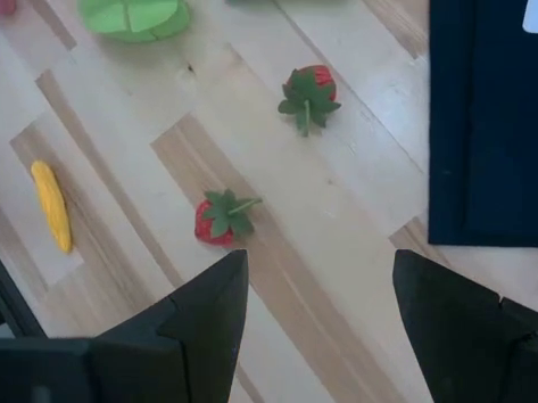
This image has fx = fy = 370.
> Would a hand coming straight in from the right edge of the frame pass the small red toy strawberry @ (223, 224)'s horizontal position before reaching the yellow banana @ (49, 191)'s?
yes
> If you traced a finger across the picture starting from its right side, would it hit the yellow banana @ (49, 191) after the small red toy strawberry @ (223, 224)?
yes
